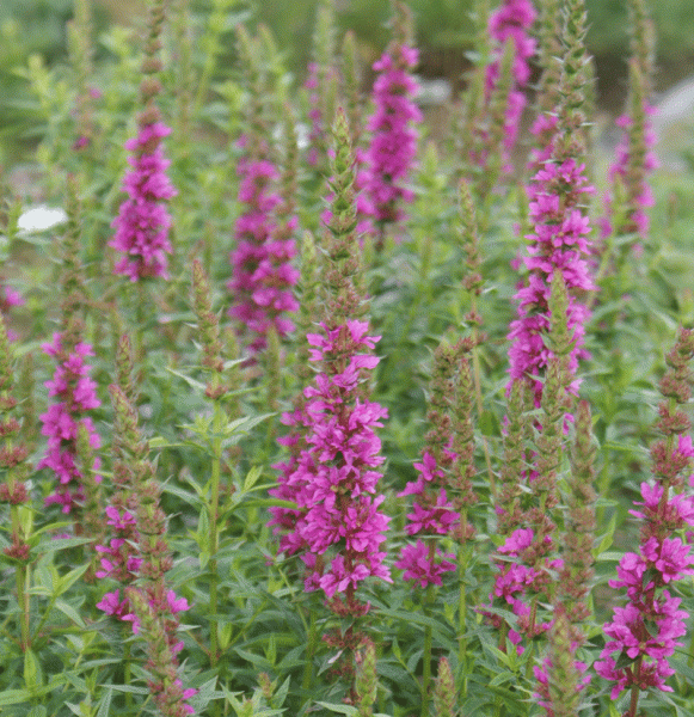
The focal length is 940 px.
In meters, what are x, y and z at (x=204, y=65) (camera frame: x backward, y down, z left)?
(-6.38, -1.99, 0.96)

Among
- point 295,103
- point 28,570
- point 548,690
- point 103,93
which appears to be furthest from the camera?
point 295,103

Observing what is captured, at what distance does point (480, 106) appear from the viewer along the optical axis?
5.46 m

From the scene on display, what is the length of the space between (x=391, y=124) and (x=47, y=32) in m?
8.64

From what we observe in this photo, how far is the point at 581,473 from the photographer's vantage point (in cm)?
228

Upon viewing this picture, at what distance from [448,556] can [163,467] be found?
64.5 inches

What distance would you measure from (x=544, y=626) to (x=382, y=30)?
12093 millimetres

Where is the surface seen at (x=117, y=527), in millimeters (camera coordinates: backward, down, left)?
(-2943, 528, 717)

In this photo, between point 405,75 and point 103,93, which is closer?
point 405,75

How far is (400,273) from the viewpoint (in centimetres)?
503

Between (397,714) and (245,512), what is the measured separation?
1095mm

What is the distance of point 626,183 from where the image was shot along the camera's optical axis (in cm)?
557

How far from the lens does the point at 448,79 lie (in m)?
13.2

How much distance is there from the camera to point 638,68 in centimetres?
515

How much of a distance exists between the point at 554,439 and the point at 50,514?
2028 millimetres

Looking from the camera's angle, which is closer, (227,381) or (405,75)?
(227,381)

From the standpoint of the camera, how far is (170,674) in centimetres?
236

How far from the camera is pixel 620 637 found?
2.62 meters

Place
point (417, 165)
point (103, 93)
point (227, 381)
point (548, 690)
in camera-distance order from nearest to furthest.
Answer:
point (548, 690), point (227, 381), point (417, 165), point (103, 93)

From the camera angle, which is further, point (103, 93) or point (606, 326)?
point (103, 93)

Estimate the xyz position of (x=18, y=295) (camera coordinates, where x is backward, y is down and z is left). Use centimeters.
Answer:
(-469, -31, 164)

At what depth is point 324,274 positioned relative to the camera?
116 inches

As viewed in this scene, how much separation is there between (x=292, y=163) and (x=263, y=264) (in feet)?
1.69
